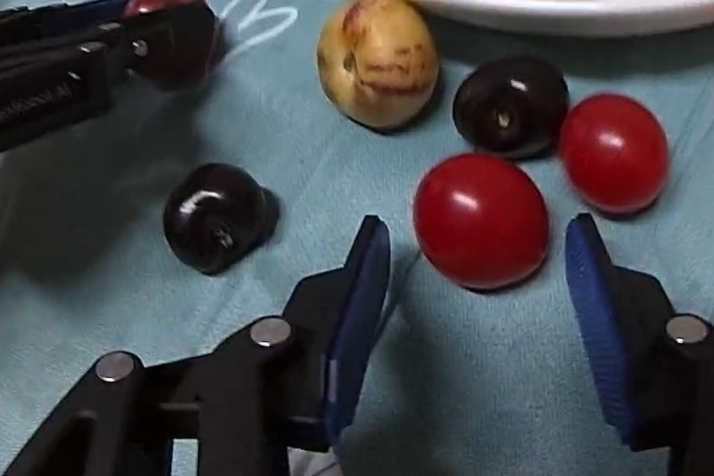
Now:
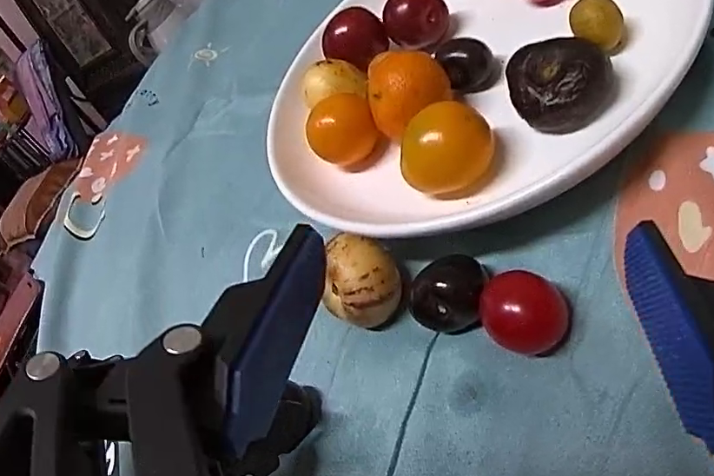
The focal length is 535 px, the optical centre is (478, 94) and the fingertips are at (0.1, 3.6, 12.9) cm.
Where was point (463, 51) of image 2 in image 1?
out of view
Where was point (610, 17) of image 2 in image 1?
out of view
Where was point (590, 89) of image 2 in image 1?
out of view
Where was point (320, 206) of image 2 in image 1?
out of view
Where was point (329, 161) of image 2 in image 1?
out of view
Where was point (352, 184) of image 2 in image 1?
out of view
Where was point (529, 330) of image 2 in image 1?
[625, 175]
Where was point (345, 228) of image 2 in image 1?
out of view
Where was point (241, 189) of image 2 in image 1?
out of view
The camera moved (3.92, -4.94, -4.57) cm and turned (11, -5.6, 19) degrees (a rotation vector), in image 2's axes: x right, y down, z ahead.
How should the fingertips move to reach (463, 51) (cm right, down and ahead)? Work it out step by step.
In image 1: out of view, so can't triangulate
Estimated depth ≈ 26.6 cm
Right of the camera = (x - centre x) · depth / focal length = (463 - 478) · 26.6 / 535 = -0.7 cm
Down from the camera = (y - centre y) · depth / focal length = (51 - 94) · 26.6 / 535 = -2.1 cm
From the fingertips = (right, down, depth) - fingertips = (-0.7, -2.1, 26.6) - (0.1, 3.6, 12.9) = (-0.8, -5.7, 13.7) cm
If I closed now, would that point be between the fingertips? no
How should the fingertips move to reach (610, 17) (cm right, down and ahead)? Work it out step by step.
In image 1: out of view, so can't triangulate
Estimated depth ≈ 24.2 cm
Right of the camera ≈ 6.1 cm
Down from the camera ≈ -3.6 cm
From the fingertips = (right, down, depth) - fingertips = (6.1, -3.6, 24.2) - (0.1, 3.6, 12.9) = (6.0, -7.2, 11.3) cm
If I closed now, would that point be between the fingertips? no
